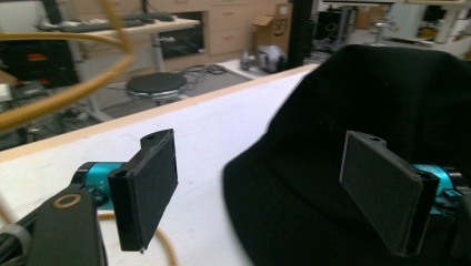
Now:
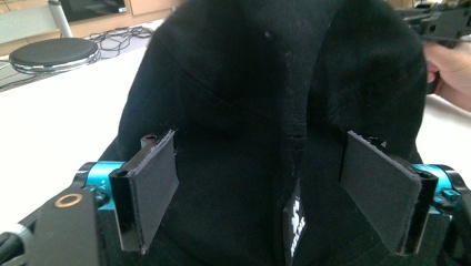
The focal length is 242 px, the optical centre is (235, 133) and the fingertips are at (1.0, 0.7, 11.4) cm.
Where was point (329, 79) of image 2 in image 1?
[425, 113]
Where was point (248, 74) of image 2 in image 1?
[365, 107]
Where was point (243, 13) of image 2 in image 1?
[366, 70]
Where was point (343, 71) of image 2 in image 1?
[435, 109]
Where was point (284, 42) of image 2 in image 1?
[399, 89]
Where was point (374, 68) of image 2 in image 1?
[459, 107]
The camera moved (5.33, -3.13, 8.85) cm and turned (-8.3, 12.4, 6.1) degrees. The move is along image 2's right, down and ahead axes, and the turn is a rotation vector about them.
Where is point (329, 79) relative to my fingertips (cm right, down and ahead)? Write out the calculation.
Match in image 1: (425, 113)
Lens distortion: small, but the shift is too small to rely on once the turn is undone
Depth ≈ 12.9 cm
Right of the camera = (x − centre x) × depth / focal length = (329 − 235) × 12.9 / 242 = 5.0 cm
Down from the camera = (y − centre y) × depth / focal length = (79 − 133) × 12.9 / 242 = -2.9 cm
Offset = (right, down, depth) − fingertips = (5.0, -2.9, 12.9) − (1.0, 0.7, 11.4) = (4.0, -3.6, 1.5) cm
Is that point where the fingertips would close? no
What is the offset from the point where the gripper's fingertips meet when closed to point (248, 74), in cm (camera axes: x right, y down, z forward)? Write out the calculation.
Match in image 1: (365, 107)
Lens distortion: small
Without the rotation = (365, 107) rotated by (8.3, -12.4, -6.1) degrees = (301, 64)
Disparity in x = 301 − 248 = 53 px
Pixels from centre = 301 − 235 = 66 px
Depth = (focal length × move right − pixels from centre × move ahead) / disparity = (242 × 5.33 − 66 × 8.85) / 53 = (1289.86 − 584.1) / 53 = 705.76 / 53 = 13.3 cm
Right of the camera = (x − centre x) × depth / focal length = (248 − 235) × 13.3 / 242 = 0.7 cm
Down from the camera = (y − centre y) × depth / focal length = (74 − 133) × 13.3 / 242 = -3.2 cm
Offset = (right, down, depth) − fingertips = (0.7, -3.2, 13.3) − (1.0, 0.7, 11.4) = (-0.3, -3.9, 1.9) cm
Is that point where the fingertips would close? no
